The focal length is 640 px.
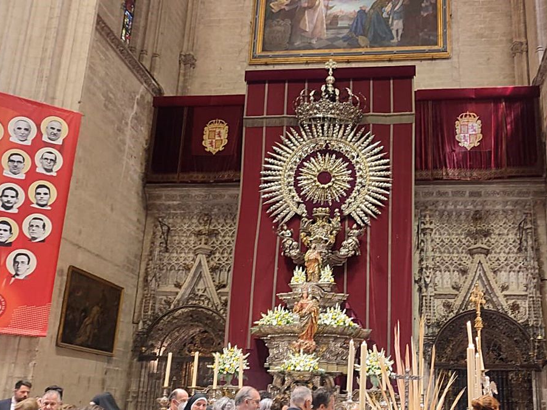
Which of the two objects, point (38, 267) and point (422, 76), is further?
point (422, 76)

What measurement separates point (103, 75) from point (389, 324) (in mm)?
6715

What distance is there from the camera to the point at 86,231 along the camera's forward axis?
36.6 ft

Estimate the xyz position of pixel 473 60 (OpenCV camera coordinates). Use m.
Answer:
(4.49, -3.24, 14.10)

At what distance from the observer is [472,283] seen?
39.1ft

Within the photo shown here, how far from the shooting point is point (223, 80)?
50.0 feet

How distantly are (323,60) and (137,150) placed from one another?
15.3 feet

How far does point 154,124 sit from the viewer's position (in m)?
13.9

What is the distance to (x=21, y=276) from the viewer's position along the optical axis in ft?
25.5

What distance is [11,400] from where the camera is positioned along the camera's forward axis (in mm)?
5579

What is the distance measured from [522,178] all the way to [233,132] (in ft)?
19.1

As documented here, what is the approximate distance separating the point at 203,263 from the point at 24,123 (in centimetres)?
569

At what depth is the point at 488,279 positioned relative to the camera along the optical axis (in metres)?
11.9

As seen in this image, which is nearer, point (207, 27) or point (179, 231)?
point (179, 231)

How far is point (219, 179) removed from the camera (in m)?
13.1

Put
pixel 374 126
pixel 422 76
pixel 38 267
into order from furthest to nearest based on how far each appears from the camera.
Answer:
pixel 422 76 → pixel 374 126 → pixel 38 267

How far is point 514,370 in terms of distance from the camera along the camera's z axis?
11419 millimetres

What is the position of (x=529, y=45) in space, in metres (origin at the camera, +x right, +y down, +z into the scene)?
(5.49, -3.42, 13.43)

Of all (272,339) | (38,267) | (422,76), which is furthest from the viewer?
(422,76)

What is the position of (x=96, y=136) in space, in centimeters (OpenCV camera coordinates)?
(-314, -122, 1158)

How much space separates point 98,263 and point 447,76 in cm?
839

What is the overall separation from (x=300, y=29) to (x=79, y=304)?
8106 mm

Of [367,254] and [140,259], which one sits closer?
[367,254]
